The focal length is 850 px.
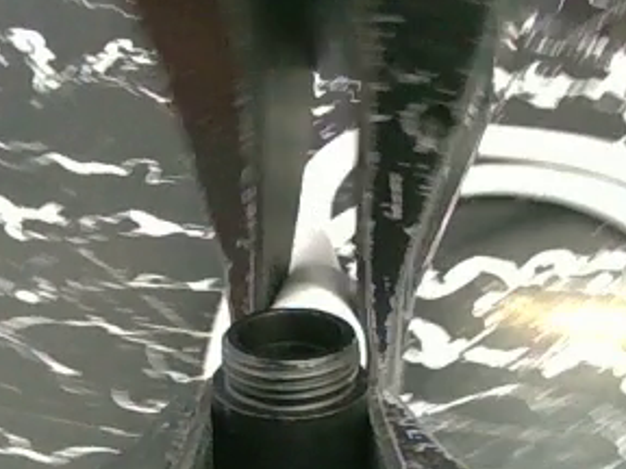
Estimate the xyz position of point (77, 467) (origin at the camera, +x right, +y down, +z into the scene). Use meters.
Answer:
(-0.123, 0.122, 0.434)

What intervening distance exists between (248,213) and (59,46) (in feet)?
1.563

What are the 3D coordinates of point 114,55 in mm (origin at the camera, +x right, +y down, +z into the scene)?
(-135, -121, 583)

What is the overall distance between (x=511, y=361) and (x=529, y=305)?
0.034 m

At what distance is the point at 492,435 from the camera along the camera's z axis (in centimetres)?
41.3

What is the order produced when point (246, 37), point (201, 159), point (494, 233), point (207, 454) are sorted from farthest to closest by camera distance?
point (494, 233), point (201, 159), point (246, 37), point (207, 454)

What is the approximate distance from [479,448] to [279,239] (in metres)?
0.269

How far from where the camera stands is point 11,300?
0.493 m

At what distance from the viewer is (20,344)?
0.478 m

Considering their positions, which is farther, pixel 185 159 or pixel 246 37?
pixel 185 159

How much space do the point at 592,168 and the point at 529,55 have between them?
0.310 feet

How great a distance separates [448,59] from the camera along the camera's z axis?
0.133 m

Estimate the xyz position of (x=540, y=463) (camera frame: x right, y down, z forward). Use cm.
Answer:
(11.0, 11.1, 40.3)

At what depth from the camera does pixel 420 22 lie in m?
0.128

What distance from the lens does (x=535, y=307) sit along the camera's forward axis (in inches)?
17.52

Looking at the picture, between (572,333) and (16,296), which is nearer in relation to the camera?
(572,333)

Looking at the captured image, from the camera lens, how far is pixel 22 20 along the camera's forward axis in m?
0.615

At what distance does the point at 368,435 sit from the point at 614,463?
12.45 inches

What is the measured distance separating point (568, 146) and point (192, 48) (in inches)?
15.10

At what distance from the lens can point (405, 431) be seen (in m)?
0.120

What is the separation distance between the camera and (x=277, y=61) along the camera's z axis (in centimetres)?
15.8

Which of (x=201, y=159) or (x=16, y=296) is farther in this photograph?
(x=16, y=296)

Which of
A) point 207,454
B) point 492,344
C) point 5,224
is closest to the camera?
point 207,454
